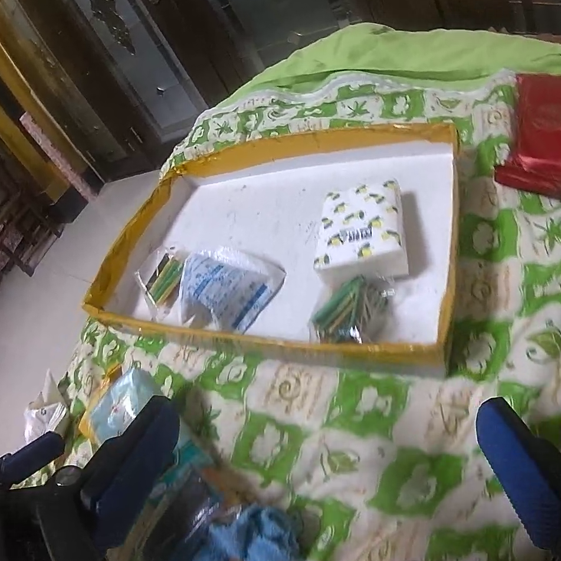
- Is the 2 centimetres opening of the gripper too small for the lemon-print tissue pack at (366, 232)? Yes or no?
- yes
- in this photo, which way does the blue cloth at (245, 554) have to slide to end up at the lemon-print tissue pack at (366, 232): right or left?
- right
- If the red pack at (551, 135) had to go to where the lemon-print tissue pack at (366, 232) is, what would the move be in the camera's left/right, up/down and forward/back directions? A rough figure will do.
- left 14 centimetres, then down 8 centimetres, then forward 0 centimetres
- Would getting the blue cloth at (245, 554) to the lemon-print tissue pack at (366, 232) involve moving it closer to the camera or farther from the camera?
- farther
- Versus the lemon-print tissue pack at (366, 232), is the light blue cartoon pack at (124, 409) further right or further left in the image?
- left
